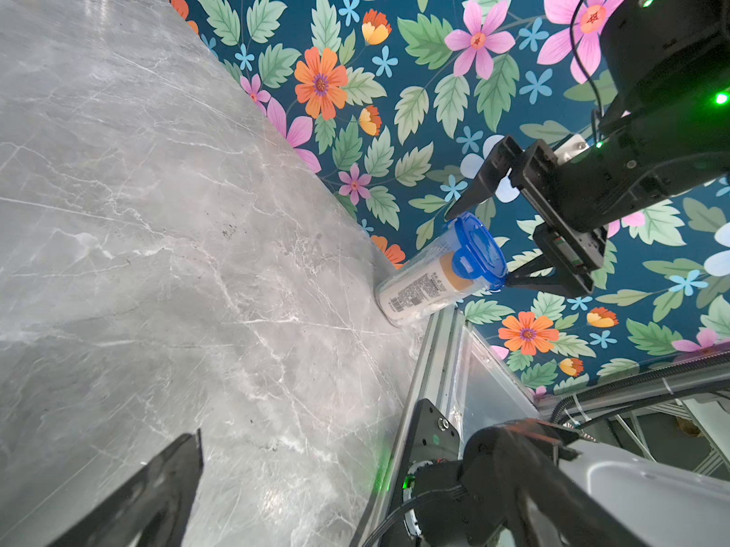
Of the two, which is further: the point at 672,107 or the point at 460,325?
the point at 460,325

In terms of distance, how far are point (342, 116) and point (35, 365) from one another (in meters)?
0.437

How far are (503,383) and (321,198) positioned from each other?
1.371ft

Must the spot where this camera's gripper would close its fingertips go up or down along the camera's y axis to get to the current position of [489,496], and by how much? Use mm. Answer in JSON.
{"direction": "down", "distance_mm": 89}

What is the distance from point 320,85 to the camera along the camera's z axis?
1.502ft

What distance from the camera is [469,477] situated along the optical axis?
22.1 centimetres

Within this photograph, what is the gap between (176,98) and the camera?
339 mm

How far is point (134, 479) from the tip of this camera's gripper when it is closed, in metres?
0.056

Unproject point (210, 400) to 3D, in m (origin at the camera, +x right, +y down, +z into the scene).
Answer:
(-0.118, 0.090, 0.225)

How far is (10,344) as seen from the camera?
168mm

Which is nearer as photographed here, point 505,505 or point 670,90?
point 505,505

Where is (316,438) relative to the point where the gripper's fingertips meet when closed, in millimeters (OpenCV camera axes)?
(-39, 85, 175)

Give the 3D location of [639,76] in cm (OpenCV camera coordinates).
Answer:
(17.9, -12.0, 20.8)

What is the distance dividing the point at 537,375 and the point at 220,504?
0.554 meters

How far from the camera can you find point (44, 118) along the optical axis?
23.5cm

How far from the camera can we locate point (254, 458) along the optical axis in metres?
0.227

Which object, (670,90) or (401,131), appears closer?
(670,90)

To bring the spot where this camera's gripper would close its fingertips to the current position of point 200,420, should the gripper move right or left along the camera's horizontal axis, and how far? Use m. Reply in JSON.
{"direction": "left", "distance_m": 0.115}

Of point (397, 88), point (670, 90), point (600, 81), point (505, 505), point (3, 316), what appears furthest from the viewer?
point (397, 88)

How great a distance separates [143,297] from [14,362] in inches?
2.94

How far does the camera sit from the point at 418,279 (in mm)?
367

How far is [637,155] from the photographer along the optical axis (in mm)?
205

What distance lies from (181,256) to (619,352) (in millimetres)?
619

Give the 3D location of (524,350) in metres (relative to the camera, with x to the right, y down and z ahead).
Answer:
(0.282, 0.130, 0.556)

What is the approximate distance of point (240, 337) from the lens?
0.263m

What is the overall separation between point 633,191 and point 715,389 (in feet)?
1.352

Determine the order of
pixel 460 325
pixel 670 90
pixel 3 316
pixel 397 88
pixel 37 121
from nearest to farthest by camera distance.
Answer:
pixel 3 316, pixel 670 90, pixel 37 121, pixel 397 88, pixel 460 325
